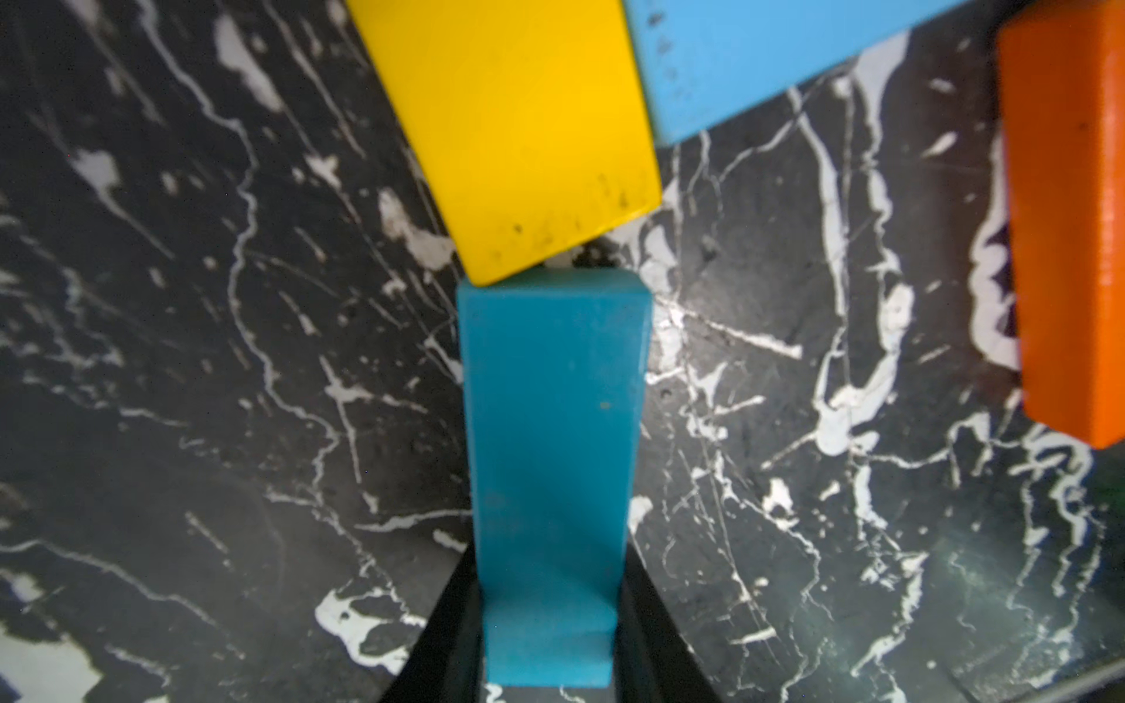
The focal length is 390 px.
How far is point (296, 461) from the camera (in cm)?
7.9
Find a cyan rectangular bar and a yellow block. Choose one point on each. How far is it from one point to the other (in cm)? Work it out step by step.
Cyan rectangular bar: pixel (545, 457), depth ≈ 6.7 cm
Yellow block: pixel (510, 79), depth ≈ 4.6 cm
Difference across the image ≈ 4.8 cm
Depth difference = 6.7 - 4.6 = 2.1 cm
Straight-line distance = √(difference across the image² + depth difference²) = √(4.8² + 2.1²) = 5.2 cm
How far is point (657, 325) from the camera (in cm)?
7.7
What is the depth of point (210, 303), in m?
0.07
